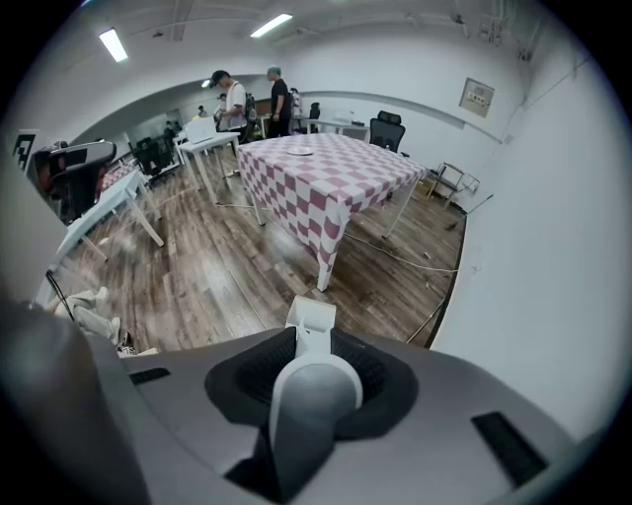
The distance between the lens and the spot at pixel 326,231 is 0.552 meters.
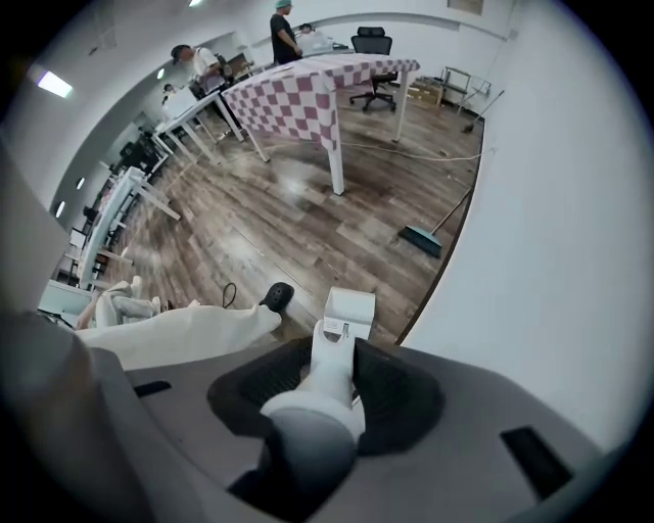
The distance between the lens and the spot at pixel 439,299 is 0.613 meters.
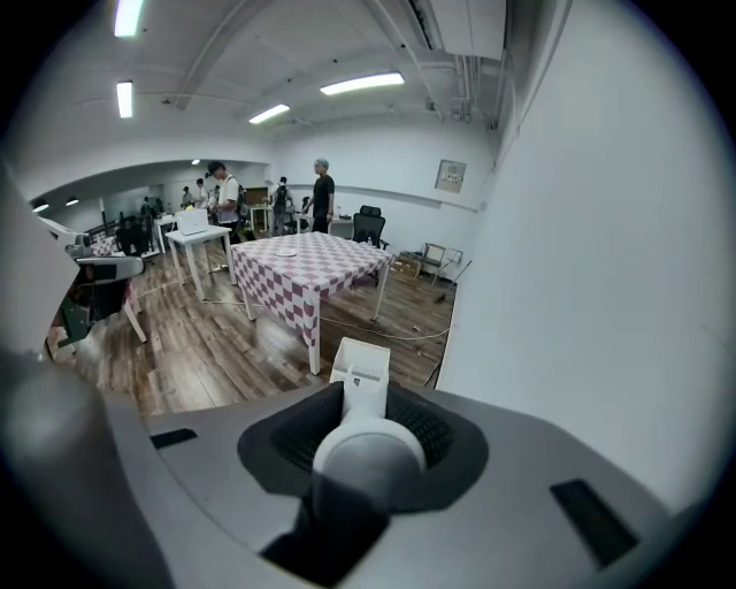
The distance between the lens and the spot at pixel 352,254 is 1.319 meters.
